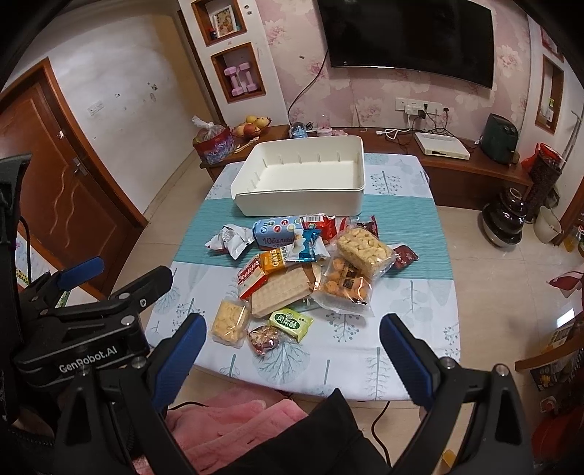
Input: What is the distance between the camera and pixel 154,211? Tell me briefly.
Output: I'd estimate 1940mm.
Input: What's the distance between pixel 150,342 and pixel 425,264? Tell me briefly.
Output: Estimated: 623mm.
Input: How far does pixel 257,181 lie from the point of view of this shot? Tell me briefly.
Output: That's 641mm.
Input: Range to pixel 199,291? Tell me briefly.
Output: I'd say 467mm.
Input: What's the depth to pixel 425,264? Tell me briefly.
Output: Depth: 385mm.
Input: How far is pixel 199,291 located from pixel 364,331? Tell me briefly.
Output: About 353mm apart.
Input: What's the distance to pixel 150,342 from the camera position? Tell me briefly.
Output: It's about 413mm away.
Input: How far from the camera would you say pixel 300,133 is? Tell me briefly.
Output: It's 1245mm away.
